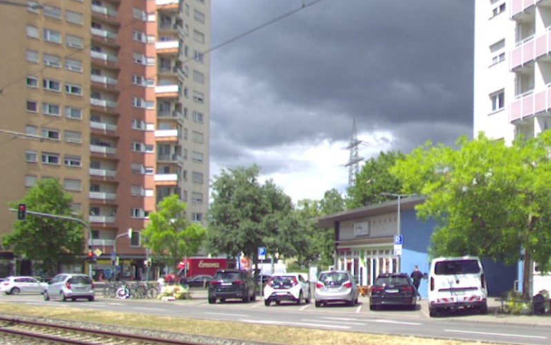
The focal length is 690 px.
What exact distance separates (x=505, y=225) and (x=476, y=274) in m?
1.87

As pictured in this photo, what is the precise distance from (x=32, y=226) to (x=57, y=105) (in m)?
19.4

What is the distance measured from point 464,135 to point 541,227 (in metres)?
3.91

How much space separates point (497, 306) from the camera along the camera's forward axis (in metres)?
25.6

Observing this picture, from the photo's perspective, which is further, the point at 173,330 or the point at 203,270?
the point at 203,270

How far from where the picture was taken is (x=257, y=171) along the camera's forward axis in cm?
5165

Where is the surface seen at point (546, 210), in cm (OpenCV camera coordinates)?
(890, 113, 2164)

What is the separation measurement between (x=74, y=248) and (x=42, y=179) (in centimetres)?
1097

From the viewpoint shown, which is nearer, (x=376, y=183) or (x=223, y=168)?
(x=223, y=168)

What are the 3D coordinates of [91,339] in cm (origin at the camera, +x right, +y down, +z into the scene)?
(-431, 388, 1676)

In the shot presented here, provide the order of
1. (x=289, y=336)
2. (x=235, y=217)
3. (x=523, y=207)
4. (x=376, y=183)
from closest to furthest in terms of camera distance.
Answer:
(x=289, y=336), (x=523, y=207), (x=235, y=217), (x=376, y=183)

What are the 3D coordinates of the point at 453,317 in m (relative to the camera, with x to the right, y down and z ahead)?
(5.57, 4.39, 20.71)

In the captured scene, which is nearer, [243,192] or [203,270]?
[243,192]

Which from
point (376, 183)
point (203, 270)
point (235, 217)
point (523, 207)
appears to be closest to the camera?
point (523, 207)

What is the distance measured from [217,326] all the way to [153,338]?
2.13m

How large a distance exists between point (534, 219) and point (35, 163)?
71249 millimetres

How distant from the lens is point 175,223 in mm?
40785

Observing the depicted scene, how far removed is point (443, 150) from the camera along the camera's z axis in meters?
23.2

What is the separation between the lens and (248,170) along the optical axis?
165 ft

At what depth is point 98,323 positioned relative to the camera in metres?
20.0

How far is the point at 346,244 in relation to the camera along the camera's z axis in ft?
177

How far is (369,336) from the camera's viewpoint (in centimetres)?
1408

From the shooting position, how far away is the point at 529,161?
76.0ft
